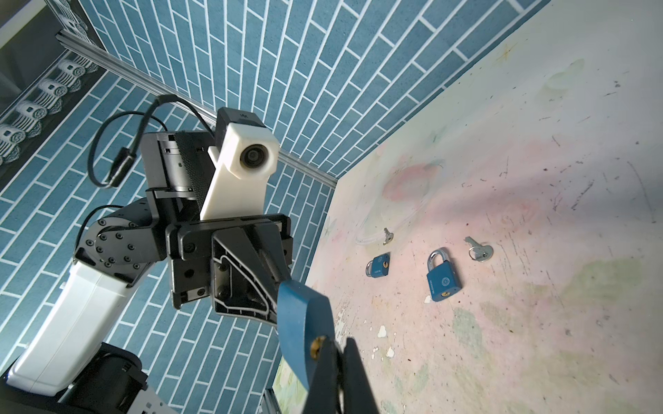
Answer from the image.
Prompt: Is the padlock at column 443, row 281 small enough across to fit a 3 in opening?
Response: Yep

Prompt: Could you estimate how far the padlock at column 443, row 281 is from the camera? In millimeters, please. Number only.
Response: 287

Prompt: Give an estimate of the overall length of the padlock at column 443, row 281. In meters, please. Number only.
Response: 0.06

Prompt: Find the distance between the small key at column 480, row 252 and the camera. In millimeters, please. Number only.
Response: 273

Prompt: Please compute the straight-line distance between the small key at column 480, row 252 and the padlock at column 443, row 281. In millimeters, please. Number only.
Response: 53

